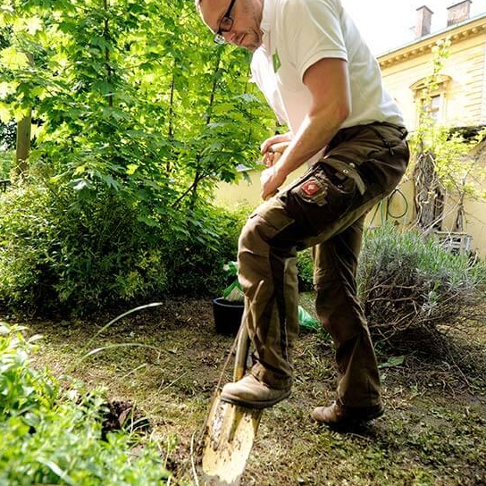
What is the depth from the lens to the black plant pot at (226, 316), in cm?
282.8
